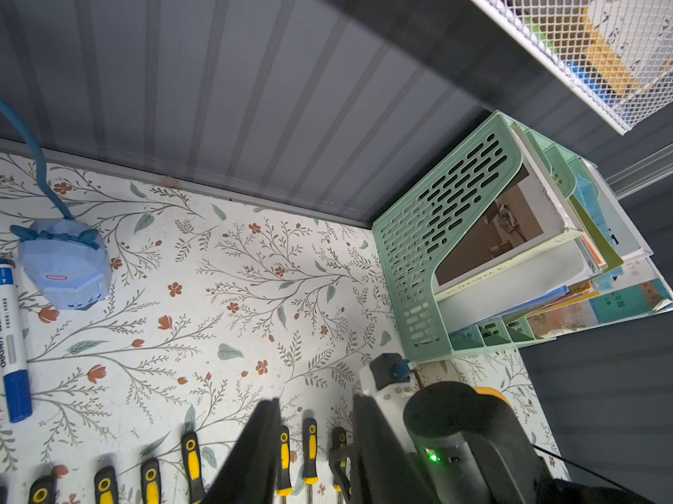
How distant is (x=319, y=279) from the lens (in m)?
0.456

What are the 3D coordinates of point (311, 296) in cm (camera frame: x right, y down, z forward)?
(-4.0, 6.4, 43.3)

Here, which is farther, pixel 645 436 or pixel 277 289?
pixel 645 436

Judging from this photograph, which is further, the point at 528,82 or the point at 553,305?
the point at 553,305

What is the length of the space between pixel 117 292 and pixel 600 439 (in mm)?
853

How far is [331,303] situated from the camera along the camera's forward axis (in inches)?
17.57

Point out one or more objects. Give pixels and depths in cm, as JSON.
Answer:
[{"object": "blue lamp", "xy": [64, 261], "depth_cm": 21.2}]

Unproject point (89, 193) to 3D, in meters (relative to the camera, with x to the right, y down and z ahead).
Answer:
(-0.304, -0.068, 0.322)

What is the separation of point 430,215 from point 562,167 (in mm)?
201

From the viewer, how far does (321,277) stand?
18.08 inches

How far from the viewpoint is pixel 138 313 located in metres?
0.299

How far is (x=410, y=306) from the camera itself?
1.587 ft

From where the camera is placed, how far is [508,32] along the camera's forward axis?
0.643 ft

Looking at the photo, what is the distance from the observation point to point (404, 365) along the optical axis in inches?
12.44

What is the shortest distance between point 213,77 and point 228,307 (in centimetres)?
25.7

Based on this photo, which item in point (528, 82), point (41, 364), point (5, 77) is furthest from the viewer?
point (528, 82)

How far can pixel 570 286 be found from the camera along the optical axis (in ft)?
1.398

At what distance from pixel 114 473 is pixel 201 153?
353mm
